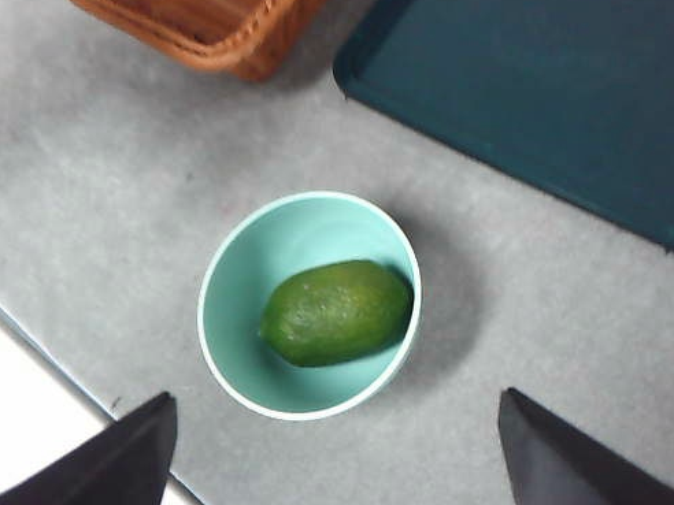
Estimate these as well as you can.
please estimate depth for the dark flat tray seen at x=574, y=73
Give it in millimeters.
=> 367 millimeters
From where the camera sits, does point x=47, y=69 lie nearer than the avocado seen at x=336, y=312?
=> No
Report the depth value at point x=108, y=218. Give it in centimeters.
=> 44 centimeters
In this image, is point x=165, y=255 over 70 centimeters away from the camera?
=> No
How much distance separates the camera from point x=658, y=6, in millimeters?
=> 365 millimeters
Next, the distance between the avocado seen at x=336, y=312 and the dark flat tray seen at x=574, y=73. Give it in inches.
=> 8 inches
